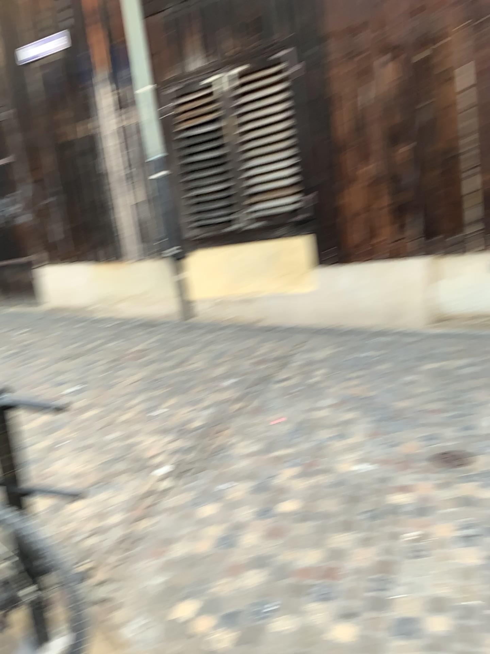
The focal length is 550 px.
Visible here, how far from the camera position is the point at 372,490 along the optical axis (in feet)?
9.09

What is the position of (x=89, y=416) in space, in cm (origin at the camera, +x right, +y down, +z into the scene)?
(-117, 68, 409)

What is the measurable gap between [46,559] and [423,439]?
2.28 meters

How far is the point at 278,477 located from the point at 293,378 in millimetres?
1652

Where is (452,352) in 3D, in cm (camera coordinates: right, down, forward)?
(178, 24, 471)

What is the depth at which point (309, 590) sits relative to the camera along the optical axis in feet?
7.02

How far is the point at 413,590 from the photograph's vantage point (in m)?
2.06

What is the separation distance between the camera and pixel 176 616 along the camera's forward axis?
211cm

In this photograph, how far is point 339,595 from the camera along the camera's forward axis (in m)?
2.09

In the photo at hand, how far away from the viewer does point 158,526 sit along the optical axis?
2.69m

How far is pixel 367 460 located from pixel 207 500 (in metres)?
0.93

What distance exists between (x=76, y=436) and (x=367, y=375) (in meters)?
2.29

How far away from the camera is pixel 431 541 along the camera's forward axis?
2.32m

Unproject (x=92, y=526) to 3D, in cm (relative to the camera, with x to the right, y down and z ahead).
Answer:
(-77, 100, 272)

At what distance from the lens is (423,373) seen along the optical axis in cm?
431

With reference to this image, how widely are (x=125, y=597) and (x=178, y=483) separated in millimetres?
884

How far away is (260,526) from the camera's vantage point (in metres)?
2.60
